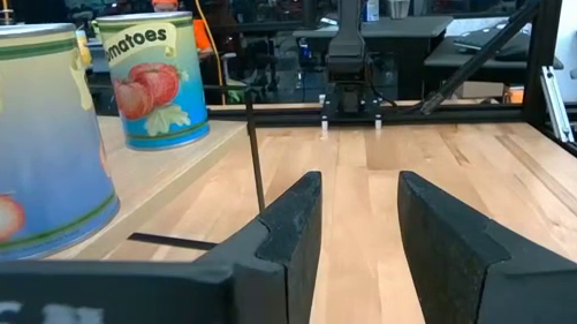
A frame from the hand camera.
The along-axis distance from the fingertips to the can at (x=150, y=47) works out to 6.5in.
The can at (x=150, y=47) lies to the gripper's left.
